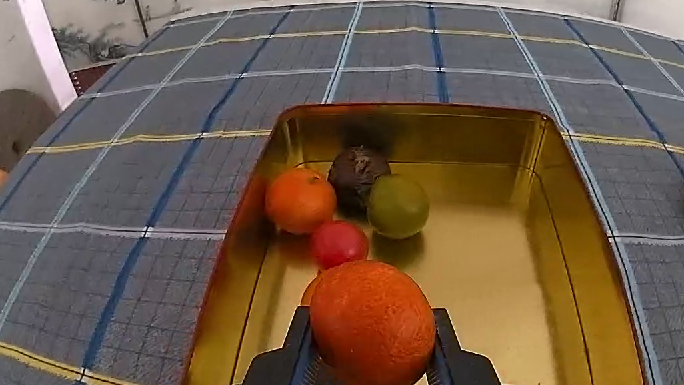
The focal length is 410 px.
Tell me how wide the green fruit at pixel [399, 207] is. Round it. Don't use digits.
Three centimetres.
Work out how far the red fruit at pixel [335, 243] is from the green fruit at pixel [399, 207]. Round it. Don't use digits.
Four centimetres.
